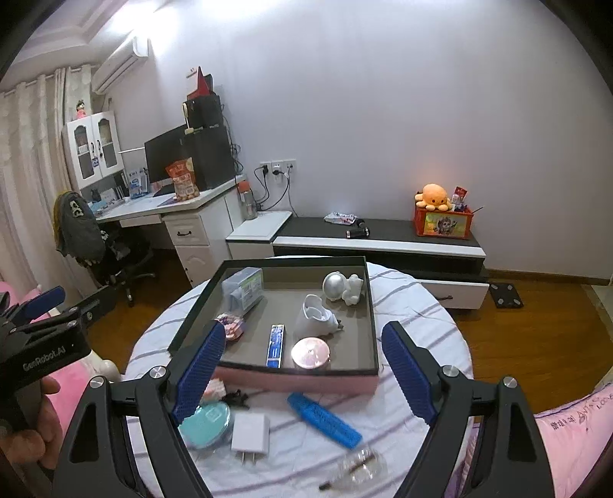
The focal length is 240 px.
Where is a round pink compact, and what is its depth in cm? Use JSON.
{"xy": [310, 353], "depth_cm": 26.1}
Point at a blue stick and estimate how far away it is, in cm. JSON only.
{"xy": [276, 346], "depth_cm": 31.9}
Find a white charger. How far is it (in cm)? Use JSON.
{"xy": [249, 435], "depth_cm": 20.9}
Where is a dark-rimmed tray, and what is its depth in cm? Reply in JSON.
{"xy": [370, 306], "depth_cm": 31.8}
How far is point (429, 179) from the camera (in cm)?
119.9
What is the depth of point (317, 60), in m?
0.982
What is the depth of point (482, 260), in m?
0.977
